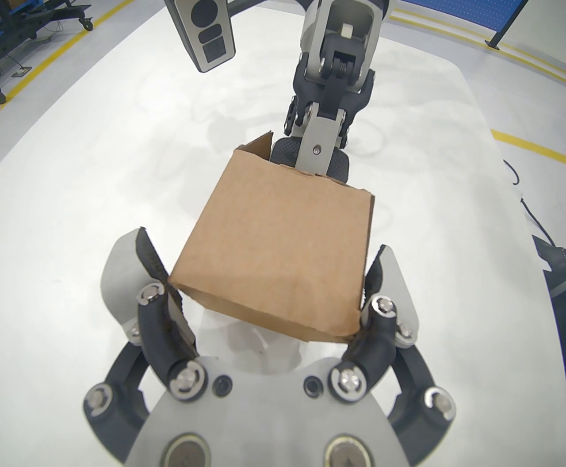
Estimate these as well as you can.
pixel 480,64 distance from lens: 1.730 m.
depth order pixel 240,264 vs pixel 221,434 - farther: Pixel 240,264.
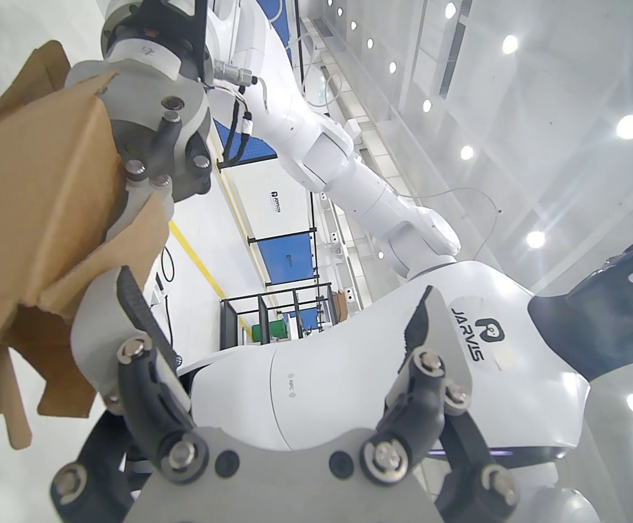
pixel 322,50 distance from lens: 6.037 m.
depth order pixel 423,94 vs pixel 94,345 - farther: Pixel 423,94.
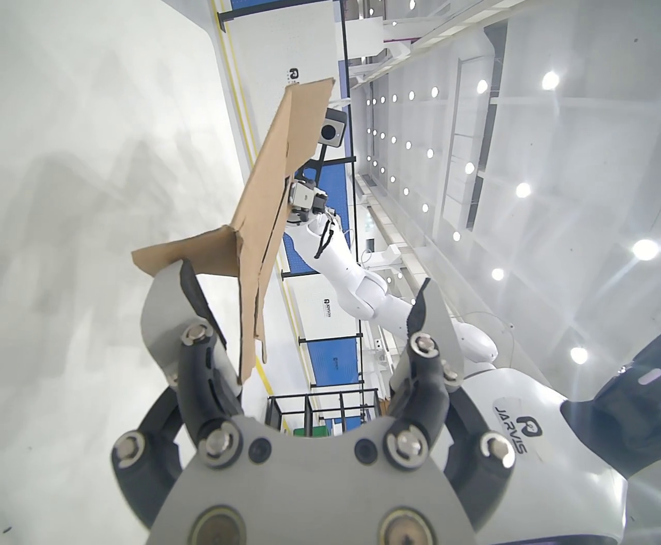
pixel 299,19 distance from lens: 2.161 m.
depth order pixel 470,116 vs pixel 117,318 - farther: Pixel 470,116.
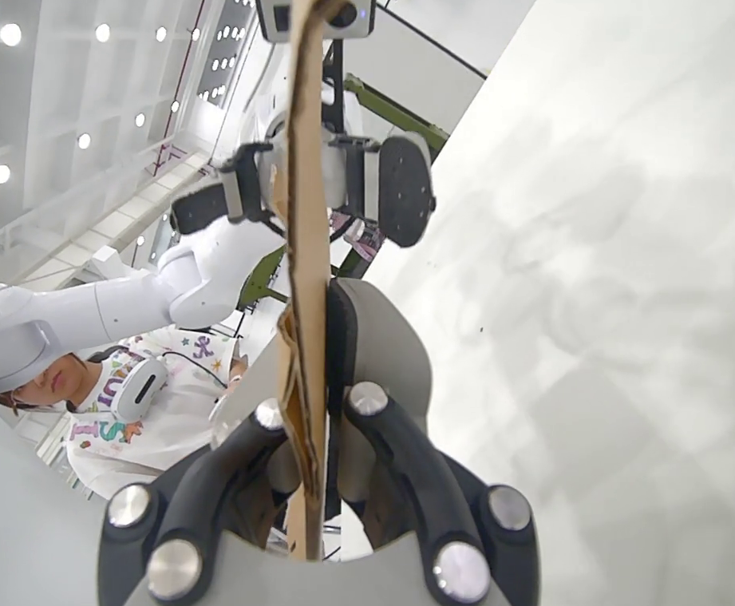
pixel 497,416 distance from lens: 0.287 m.
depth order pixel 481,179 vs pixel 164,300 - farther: Pixel 164,300.
